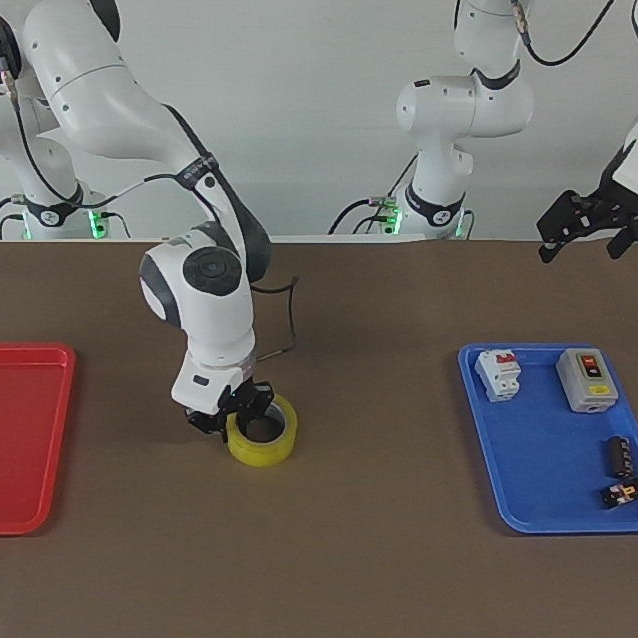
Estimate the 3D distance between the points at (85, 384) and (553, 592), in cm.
77.6
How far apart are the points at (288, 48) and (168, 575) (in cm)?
131.5
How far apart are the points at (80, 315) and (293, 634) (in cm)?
66.1
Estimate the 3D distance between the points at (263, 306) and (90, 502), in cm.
47.1
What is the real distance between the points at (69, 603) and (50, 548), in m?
0.085
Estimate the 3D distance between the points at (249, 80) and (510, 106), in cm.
75.3
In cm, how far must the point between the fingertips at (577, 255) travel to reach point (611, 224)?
8.4
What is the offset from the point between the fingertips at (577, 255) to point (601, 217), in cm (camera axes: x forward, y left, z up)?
-8.2, 1.7, 2.8
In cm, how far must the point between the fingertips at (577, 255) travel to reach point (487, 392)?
32.6
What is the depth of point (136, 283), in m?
1.179
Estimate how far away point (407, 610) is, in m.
0.836
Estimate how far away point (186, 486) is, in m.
0.934
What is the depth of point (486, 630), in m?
0.822
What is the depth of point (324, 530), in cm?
89.8
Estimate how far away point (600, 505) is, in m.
0.926
